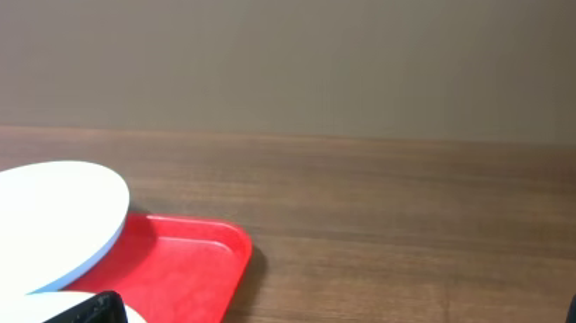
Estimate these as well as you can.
What's the front-to-back distance from the spot at (x=287, y=216) to the spot at (x=350, y=63), relative to the camera? Measure in centimetres. A rough figure will do. Digits only.
12
What distance is the spot at (x=13, y=66) from the camera at? Measure in centimetres. A rough figure will do. Digits only.
66
Given the spot at (x=568, y=223) and the spot at (x=96, y=142), return the one closer to the camera.
spot at (x=568, y=223)
Can you measure the spot at (x=568, y=223) to the spot at (x=287, y=216)? Measure in centimetres. A rough figure will do. Digits only.
28
Tell me the distance between the camera and the spot at (x=247, y=10). Measure in centimetres. A rough figure will do. Digits only.
56
